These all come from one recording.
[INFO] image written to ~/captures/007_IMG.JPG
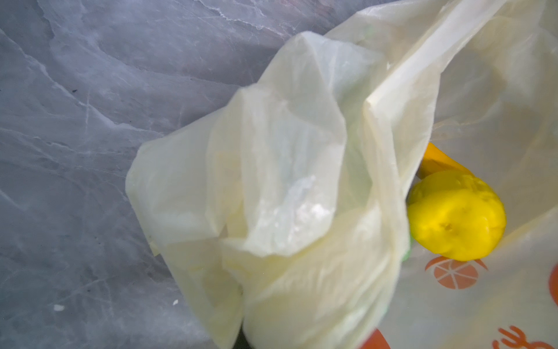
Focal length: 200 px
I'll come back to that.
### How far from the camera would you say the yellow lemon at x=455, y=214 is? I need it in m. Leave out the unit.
0.140

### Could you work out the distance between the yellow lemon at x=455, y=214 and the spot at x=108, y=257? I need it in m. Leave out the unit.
0.251

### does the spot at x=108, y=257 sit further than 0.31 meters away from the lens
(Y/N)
N.

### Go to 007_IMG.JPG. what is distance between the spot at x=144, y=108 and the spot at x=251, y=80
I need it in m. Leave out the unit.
0.105

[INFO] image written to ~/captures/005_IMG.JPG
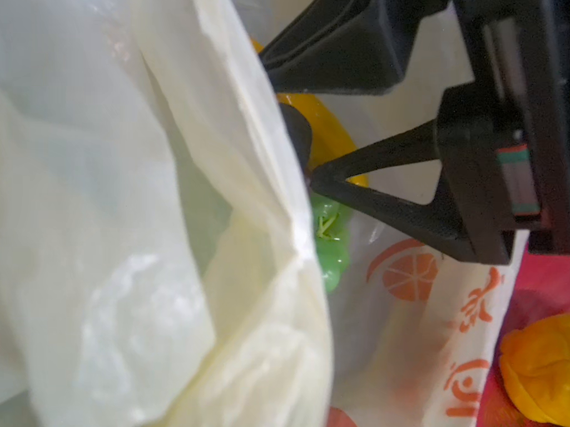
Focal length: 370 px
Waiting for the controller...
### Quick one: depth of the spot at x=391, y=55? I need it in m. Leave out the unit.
0.108

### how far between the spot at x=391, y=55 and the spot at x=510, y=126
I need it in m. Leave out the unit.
0.034

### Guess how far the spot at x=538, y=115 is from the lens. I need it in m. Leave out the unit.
0.107

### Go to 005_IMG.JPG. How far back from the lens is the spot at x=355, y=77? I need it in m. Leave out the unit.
0.118

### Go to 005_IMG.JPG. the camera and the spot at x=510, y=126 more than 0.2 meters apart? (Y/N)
N.

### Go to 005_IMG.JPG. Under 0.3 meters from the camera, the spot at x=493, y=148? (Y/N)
Y.

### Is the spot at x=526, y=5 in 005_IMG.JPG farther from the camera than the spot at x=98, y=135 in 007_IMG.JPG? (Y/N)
N.

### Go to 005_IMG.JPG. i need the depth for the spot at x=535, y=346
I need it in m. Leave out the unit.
0.276

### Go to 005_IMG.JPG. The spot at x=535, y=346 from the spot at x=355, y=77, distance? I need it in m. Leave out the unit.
0.236

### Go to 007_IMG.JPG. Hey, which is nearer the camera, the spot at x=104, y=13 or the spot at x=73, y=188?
spot at x=73, y=188

